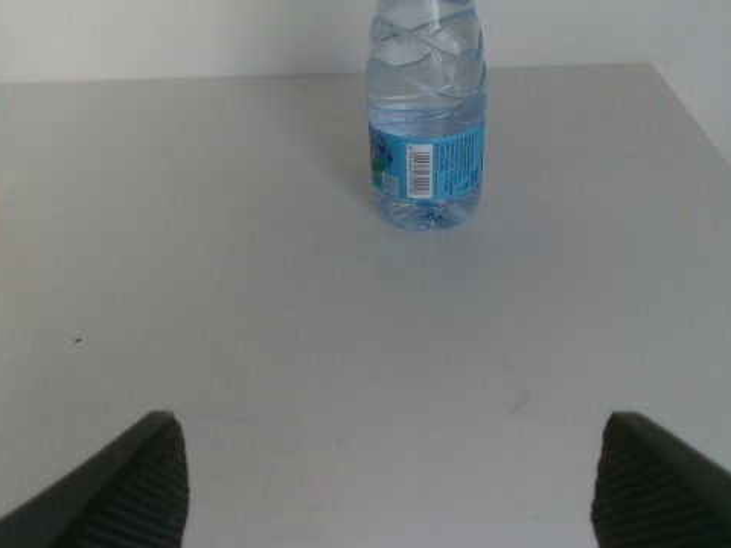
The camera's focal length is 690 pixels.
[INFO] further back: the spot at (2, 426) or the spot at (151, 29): the spot at (151, 29)
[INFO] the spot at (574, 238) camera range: 401 mm
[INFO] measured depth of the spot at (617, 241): 396 mm
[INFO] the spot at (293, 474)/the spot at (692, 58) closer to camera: the spot at (293, 474)
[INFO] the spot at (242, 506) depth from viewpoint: 260 mm
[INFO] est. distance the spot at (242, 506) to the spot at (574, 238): 244 mm
